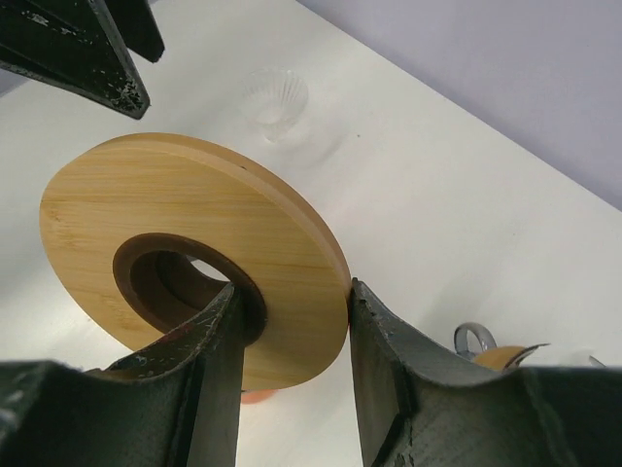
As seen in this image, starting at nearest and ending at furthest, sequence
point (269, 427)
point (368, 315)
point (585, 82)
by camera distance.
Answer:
point (368, 315) < point (269, 427) < point (585, 82)

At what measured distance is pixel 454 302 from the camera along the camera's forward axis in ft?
1.53

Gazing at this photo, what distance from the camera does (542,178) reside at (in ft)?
1.78

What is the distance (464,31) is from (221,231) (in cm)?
53.6

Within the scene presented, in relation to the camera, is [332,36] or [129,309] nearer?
[129,309]

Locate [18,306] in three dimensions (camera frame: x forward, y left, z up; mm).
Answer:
(445, 345, -83)

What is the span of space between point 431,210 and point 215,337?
468 mm

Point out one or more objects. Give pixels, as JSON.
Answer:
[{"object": "round pale wooden ring", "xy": [214, 209]}, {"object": "small clear fluted glass cone", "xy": [275, 97]}]

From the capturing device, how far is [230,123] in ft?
1.83

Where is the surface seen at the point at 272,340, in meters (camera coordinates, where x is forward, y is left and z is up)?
(0.146, 0.015, -0.039)

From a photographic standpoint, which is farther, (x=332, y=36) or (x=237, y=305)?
(x=332, y=36)

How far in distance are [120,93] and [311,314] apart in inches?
5.12

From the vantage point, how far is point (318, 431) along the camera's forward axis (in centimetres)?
40.6

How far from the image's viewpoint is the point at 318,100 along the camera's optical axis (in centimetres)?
58.2

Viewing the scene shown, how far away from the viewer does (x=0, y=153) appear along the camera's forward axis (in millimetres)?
526

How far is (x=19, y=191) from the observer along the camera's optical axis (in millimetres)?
504

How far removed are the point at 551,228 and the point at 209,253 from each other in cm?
52.9

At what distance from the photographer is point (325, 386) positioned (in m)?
0.42
